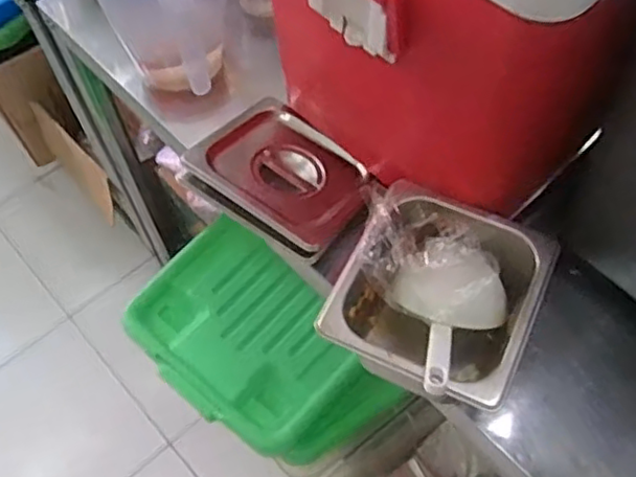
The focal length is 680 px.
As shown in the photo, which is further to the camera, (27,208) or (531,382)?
(27,208)

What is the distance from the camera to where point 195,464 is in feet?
4.73

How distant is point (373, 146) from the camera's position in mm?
671

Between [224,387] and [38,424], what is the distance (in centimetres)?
68.9

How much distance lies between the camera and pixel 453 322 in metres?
0.58

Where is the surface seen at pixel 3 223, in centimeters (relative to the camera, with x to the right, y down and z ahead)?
(-79.1, -3.8, 174.8)

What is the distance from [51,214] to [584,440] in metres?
1.46

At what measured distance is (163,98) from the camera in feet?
2.86

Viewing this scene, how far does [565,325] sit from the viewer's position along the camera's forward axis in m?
0.66

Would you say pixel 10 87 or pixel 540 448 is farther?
pixel 10 87

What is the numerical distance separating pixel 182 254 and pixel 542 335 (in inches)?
27.11

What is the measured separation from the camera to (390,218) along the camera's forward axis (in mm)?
595

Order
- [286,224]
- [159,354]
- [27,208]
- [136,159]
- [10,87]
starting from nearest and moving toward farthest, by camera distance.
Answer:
1. [286,224]
2. [159,354]
3. [136,159]
4. [10,87]
5. [27,208]

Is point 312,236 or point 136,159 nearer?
point 312,236

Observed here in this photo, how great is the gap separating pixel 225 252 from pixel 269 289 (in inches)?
4.33

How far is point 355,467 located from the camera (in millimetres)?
1191

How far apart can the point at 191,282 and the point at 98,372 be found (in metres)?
0.57

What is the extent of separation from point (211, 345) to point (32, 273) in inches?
31.56

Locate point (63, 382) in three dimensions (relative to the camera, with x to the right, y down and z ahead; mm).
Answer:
(-575, 325, 1562)

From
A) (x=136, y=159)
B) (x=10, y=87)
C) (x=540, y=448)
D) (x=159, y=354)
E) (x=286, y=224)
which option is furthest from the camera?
(x=10, y=87)

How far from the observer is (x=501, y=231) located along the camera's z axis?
0.59m

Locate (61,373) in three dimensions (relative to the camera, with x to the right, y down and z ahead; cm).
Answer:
(-58.2, 30.7, 156.9)

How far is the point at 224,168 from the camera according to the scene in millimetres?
712
